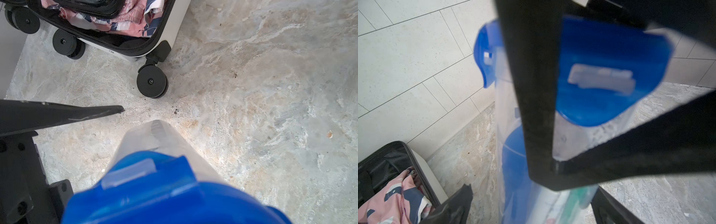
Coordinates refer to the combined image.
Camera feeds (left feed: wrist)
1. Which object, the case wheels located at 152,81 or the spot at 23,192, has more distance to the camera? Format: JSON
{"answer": "case wheels located at 152,81"}
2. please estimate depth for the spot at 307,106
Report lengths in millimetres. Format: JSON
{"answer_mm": 294}
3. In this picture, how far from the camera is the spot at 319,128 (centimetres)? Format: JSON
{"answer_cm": 28.7}
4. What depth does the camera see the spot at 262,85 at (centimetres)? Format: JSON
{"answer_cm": 31.4}
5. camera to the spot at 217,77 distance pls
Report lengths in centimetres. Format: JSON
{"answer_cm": 33.4}
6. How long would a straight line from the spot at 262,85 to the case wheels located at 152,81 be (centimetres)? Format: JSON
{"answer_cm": 20.7}
